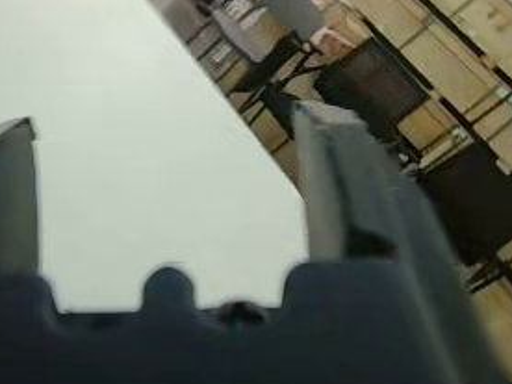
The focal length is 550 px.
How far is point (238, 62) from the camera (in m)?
3.12
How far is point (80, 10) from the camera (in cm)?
56.7
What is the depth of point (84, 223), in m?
0.33
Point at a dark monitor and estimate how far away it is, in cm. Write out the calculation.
Location: (485, 208)
Opposite edges: (451, 156), (506, 242)
Span in the image = sqrt((506 - 451)^2 + (242 - 156)^2) = 102 px
Real span ≈ 45.2 cm
Distance = focal length * real span / span in the image = 550 * 45.2 / 102 = 243.7 cm
